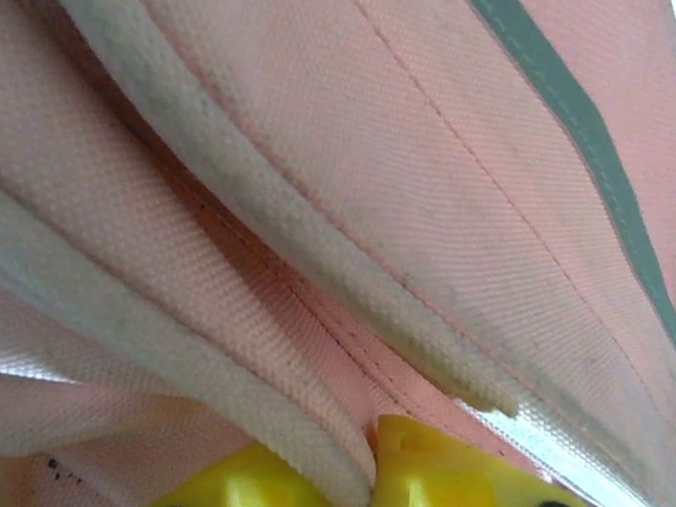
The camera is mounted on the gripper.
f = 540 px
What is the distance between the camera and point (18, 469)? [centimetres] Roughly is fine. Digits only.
10

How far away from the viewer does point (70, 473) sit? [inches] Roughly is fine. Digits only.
4

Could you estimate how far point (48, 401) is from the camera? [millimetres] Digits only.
93

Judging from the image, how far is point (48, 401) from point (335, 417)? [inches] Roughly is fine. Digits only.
2

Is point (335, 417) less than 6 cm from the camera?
No

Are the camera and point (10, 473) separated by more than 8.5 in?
No

